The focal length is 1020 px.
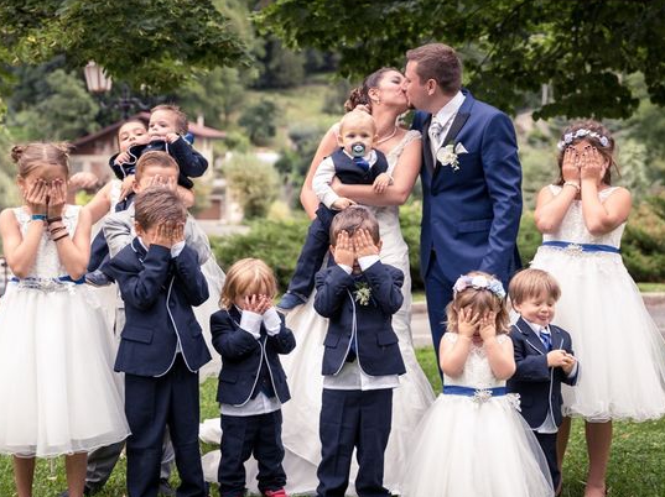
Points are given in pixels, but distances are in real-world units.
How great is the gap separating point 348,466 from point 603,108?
639cm

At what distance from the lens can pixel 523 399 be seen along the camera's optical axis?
5154mm

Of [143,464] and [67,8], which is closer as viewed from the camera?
[143,464]

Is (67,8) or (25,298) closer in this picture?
(25,298)

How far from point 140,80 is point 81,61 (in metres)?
1.52

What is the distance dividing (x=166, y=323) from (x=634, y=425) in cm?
431

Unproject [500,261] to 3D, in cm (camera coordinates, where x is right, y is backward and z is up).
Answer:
(87, -527, -7)

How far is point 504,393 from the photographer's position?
495cm

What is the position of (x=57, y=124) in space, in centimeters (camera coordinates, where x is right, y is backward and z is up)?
(-1826, -6842, 826)

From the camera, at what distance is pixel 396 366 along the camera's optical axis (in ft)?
16.9

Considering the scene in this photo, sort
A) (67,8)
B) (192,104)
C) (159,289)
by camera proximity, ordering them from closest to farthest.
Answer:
(159,289)
(67,8)
(192,104)

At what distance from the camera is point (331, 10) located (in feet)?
31.1

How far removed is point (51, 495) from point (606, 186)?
139 inches

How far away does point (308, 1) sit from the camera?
9.71m

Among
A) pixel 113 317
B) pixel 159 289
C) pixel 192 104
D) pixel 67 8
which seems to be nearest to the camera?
pixel 159 289

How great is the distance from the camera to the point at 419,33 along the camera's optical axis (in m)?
10.5

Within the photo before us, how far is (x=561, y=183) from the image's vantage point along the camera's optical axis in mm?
5645

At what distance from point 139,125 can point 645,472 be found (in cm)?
369

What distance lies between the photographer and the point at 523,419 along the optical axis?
4973mm

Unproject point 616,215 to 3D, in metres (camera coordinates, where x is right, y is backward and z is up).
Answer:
(1.48, -5.32, 0.17)

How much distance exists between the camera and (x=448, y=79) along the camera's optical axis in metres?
5.46

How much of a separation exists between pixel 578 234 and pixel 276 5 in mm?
5386
